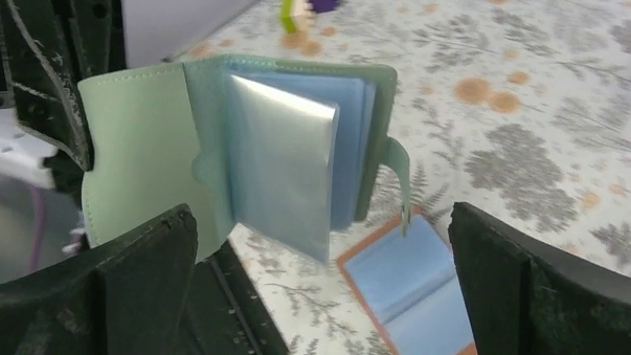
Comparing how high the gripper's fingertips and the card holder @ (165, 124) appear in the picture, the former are lower.
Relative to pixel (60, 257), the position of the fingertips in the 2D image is higher.
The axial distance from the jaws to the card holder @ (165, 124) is 0.059 m.
